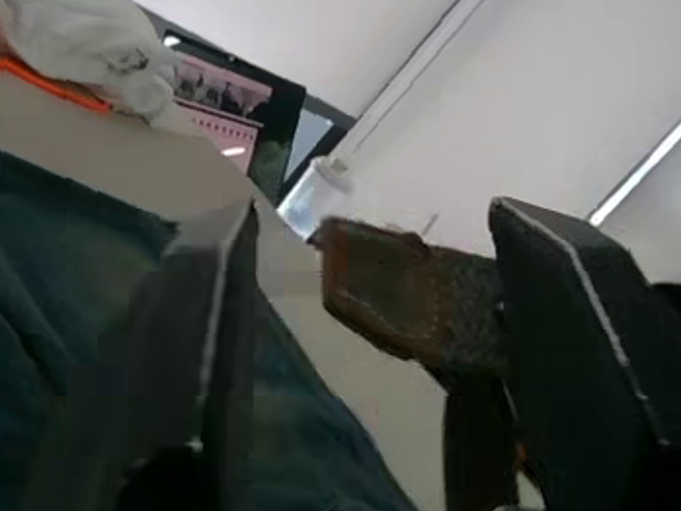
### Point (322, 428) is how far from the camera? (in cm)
47.1 centimeters.

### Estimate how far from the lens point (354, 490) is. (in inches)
16.9 inches.

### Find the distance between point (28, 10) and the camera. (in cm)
60.5 centimeters.

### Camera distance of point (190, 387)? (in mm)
63 millimeters.

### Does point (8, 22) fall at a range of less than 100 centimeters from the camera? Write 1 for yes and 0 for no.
1

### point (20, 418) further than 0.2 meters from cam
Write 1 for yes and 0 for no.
1

